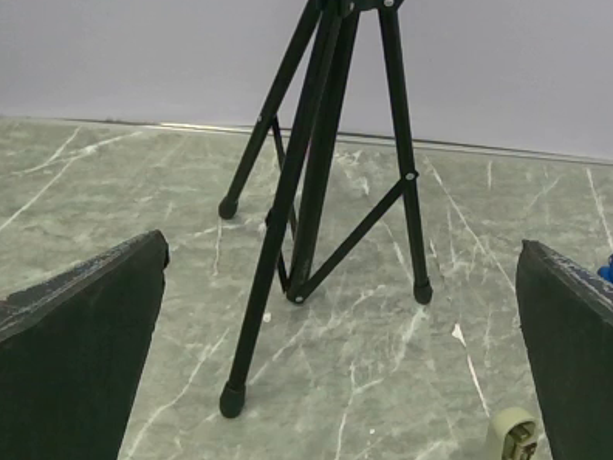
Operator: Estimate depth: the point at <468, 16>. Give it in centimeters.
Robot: 68
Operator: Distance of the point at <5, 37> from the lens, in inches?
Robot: 26
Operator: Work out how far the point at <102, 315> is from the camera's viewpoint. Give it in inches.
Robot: 5
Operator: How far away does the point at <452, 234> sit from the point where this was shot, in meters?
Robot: 0.67
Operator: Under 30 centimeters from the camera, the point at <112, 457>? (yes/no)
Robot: Yes
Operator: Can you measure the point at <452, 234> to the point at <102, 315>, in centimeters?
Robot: 58
